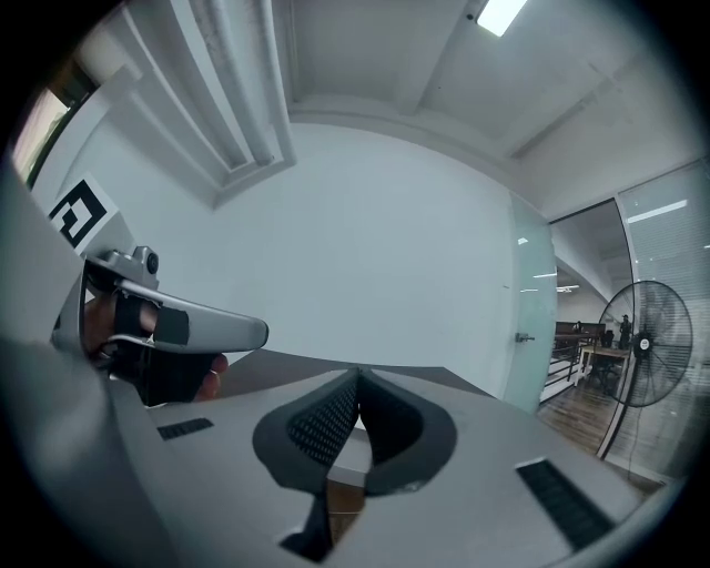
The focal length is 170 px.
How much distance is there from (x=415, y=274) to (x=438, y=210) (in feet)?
1.791

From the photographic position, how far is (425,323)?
3.359 feet

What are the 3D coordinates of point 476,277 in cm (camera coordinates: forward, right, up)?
(111.9, 89.9, 4.4)

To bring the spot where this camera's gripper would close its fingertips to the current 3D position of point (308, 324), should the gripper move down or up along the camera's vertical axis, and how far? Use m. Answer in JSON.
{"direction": "down", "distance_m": 0.183}

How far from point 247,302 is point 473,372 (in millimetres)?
1636

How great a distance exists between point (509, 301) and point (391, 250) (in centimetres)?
117.9

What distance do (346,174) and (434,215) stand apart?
68.3 centimetres

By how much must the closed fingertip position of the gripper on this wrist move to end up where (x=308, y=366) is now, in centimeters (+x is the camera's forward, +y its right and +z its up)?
(69.4, -24.6, -37.7)

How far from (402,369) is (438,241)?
88.2 cm

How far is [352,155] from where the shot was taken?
41.25 inches

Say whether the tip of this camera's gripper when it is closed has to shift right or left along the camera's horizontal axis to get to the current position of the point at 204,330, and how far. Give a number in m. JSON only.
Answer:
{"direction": "left", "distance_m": 0.089}

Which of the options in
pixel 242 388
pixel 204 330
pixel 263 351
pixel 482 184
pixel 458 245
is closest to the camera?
pixel 204 330

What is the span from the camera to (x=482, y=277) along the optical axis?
1.129m

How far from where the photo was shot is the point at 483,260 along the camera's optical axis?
114.7cm

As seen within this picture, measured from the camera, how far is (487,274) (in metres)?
1.142

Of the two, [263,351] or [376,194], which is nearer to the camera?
[263,351]

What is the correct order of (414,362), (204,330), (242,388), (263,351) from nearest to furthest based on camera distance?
(204,330) < (242,388) < (263,351) < (414,362)

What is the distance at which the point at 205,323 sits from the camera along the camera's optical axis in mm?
83

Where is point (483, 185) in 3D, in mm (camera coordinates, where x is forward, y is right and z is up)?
(1249, 1196, 936)

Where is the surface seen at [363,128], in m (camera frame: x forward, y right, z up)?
(1.209, 0.050, 1.423)

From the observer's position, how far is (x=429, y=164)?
3.811 ft

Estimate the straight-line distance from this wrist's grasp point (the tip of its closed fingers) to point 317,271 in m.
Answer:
0.889

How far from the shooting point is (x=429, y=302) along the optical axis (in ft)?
3.413

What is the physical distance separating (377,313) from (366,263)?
0.307 m

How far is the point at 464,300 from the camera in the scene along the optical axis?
1.083 m

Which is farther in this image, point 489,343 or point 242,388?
point 489,343

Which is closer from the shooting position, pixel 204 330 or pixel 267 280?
pixel 204 330
